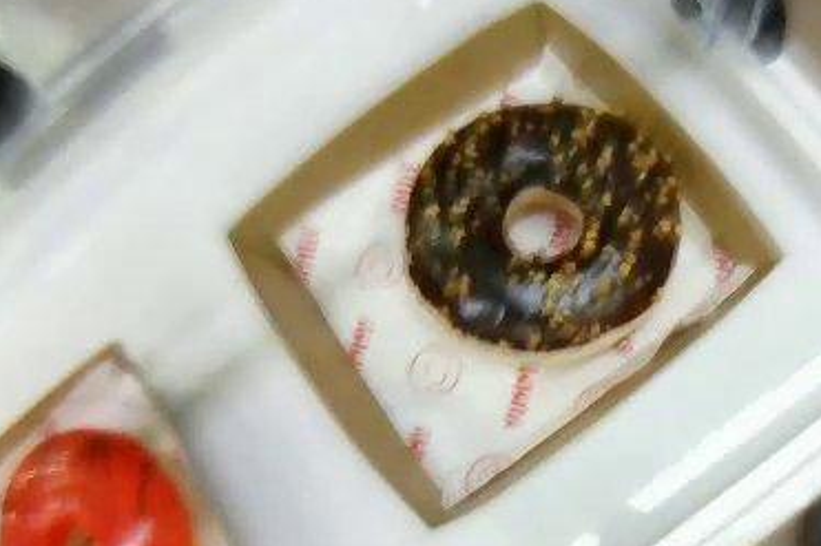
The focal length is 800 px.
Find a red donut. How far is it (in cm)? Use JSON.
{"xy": [96, 518], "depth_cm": 25.0}
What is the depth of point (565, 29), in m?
0.269
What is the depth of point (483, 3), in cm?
30.6
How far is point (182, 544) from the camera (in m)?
0.257
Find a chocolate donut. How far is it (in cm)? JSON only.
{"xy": [578, 162], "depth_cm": 25.6}
